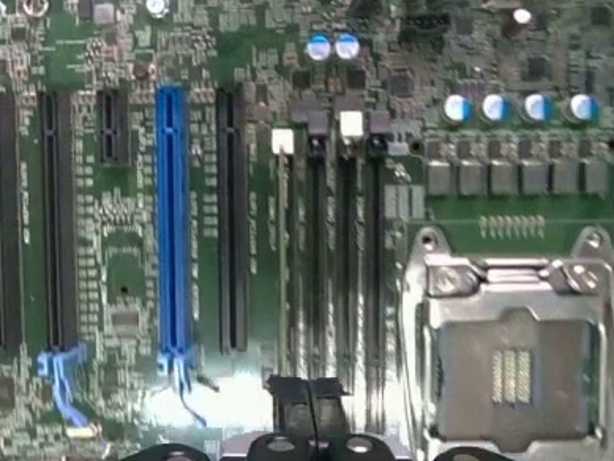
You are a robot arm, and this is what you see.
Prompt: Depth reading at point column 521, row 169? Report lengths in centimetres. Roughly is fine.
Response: Around 21 cm.

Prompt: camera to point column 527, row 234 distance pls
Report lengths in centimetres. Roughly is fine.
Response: That's 22 cm.

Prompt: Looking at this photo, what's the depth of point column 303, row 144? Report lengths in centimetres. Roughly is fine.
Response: Its depth is about 21 cm.

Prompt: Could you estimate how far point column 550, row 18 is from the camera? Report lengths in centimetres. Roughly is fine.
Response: Roughly 21 cm.

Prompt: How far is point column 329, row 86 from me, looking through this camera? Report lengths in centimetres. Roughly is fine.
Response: Approximately 21 cm.

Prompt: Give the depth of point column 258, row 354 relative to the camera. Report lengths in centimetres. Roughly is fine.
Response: The depth is 22 cm.

